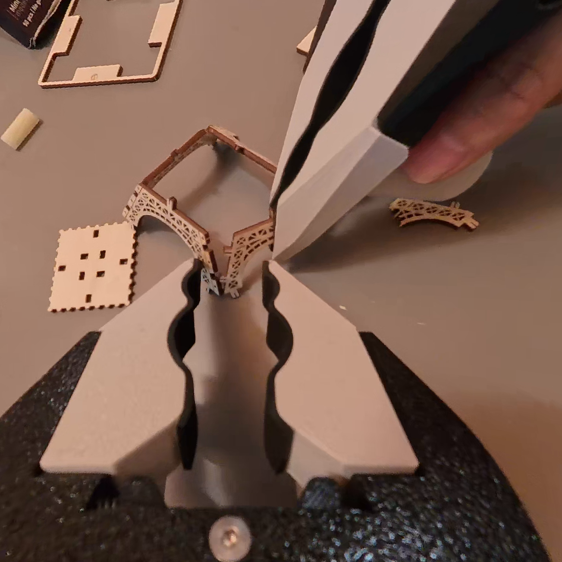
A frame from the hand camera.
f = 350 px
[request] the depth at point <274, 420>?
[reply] 7.2cm
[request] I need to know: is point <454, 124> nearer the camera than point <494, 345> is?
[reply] yes
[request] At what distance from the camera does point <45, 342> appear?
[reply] 15.8cm
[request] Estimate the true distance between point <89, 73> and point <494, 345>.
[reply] 26.7cm
